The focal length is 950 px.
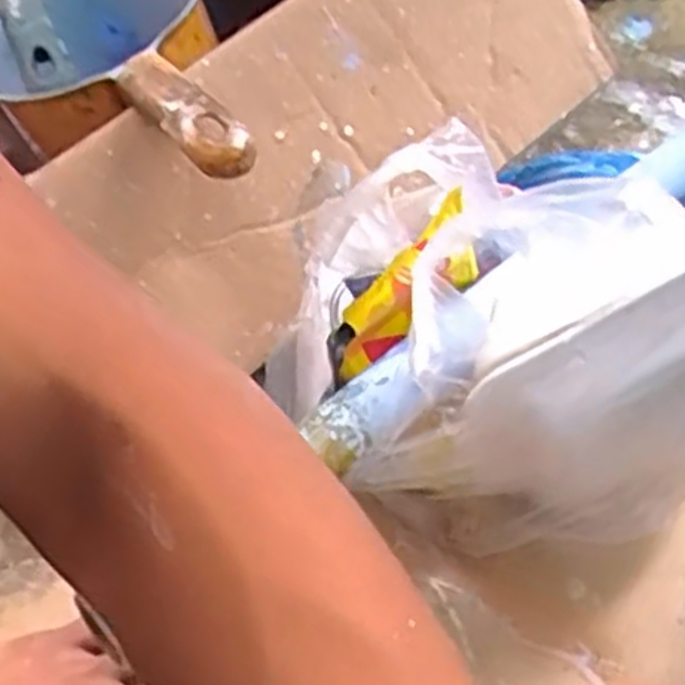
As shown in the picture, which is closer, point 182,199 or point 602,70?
point 182,199

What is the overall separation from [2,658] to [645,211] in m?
0.393

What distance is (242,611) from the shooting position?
23.9cm

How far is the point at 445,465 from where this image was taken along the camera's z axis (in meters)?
0.425

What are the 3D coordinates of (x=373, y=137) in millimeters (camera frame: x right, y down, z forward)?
(19, -116, 559)

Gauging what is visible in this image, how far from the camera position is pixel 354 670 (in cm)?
23.3

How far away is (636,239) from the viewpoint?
38.5 centimetres

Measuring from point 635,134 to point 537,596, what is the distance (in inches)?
13.94

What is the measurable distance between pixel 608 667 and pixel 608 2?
0.525 m

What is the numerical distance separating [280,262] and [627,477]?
22.3 centimetres

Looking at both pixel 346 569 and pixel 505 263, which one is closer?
pixel 346 569

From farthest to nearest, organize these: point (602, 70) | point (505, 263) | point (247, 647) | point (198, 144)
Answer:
point (602, 70)
point (505, 263)
point (198, 144)
point (247, 647)

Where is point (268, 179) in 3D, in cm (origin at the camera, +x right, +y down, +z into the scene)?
(-3.9, -8.8, 53.8)

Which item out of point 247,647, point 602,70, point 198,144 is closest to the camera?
point 247,647

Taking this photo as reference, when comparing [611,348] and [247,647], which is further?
[611,348]

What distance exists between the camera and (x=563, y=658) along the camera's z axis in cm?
48.9

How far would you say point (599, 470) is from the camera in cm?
44.8

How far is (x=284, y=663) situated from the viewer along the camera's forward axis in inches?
9.27

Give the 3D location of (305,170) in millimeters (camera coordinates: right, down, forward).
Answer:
(-19, -95, 549)

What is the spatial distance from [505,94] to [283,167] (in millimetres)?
148

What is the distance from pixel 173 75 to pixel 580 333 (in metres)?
0.255

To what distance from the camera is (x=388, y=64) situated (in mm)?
566

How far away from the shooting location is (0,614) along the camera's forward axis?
55.1 centimetres
